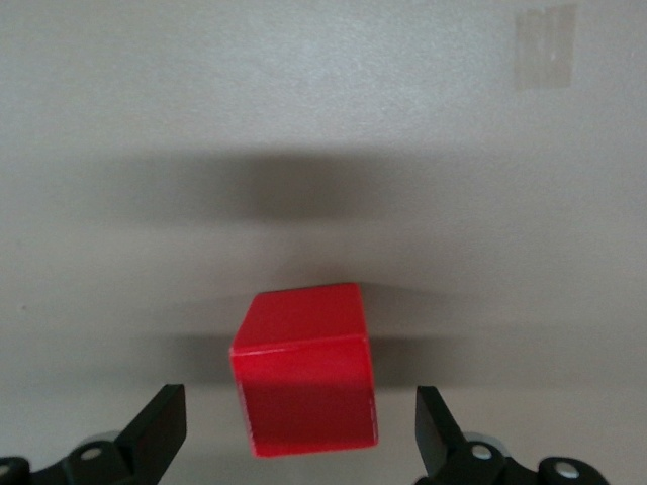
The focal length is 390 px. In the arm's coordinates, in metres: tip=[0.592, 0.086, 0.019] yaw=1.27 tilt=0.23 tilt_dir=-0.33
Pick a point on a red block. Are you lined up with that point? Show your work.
Red block: pixel (299, 354)
Going straight down, the gripper lands at: (302, 394)
Offset right in the image ≈ 0.003 m
Offset up in the image ≈ 0.032 m
Image right, in the arm's axes = (cos(yaw), sin(yaw)) = (cos(1.27), sin(1.27)) = (0.296, 0.955)
Image up, in the arm's axes = (-sin(yaw), cos(yaw)) = (-0.955, 0.296)
Move = offset right × image right + offset up × image up = 0.003 × (0.296, 0.955) + 0.032 × (-0.955, 0.296) = (-0.030, 0.012) m
New position = tip + move = (0.592, 0.086) + (-0.030, 0.012) = (0.562, 0.098) m
Length of the move = √((-0.030)² + 0.012²) = 0.032 m
Lined up (within 0.02 m)? 0.032 ≥ 0.02, so no
